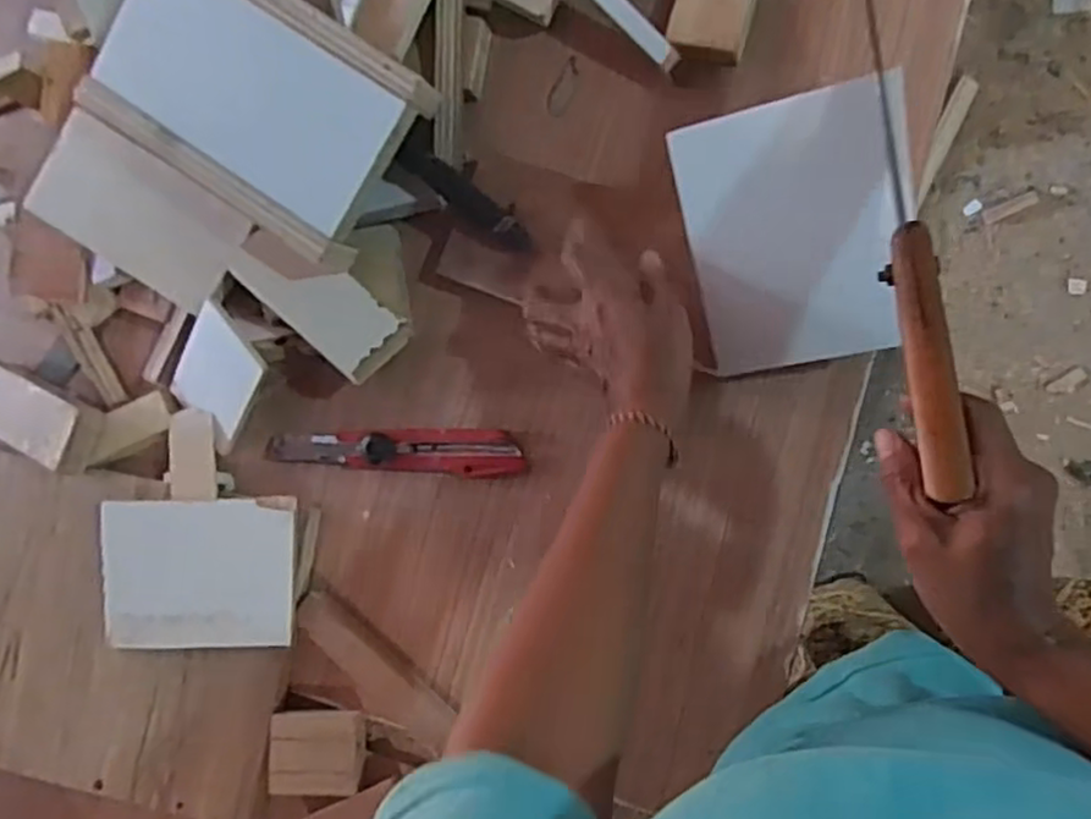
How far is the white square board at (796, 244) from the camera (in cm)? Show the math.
Edges: (769, 102), (825, 361)
Real span parallel to the image plane: about 15.4 cm
Apparent span = sqrt((825 - 769)^2 + (361 - 102)^2) = 265 px
Focal length: about 820 px
Distance from the camera = focal length * real span / apparent span = 820 * 15.4 / 265 = 47.7 cm
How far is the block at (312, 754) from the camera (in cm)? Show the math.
Edges: (268, 753), (368, 754)
Real span parallel to the image plane: about 6.8 cm
Apparent span = sqrt((368 - 268)^2 + (754 - 753)^2) = 100 px
Distance from the camera = focal length * real span / apparent span = 820 * 6.8 / 100 = 55.8 cm
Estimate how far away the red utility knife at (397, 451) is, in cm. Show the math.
Edges: (267, 446), (525, 455)
Real span parallel to the image plane: about 17.9 cm
Apparent span = sqrt((525 - 267)^2 + (455 - 446)^2) = 258 px
Distance from the camera = focal length * real span / apparent span = 820 * 17.9 / 258 = 56.9 cm
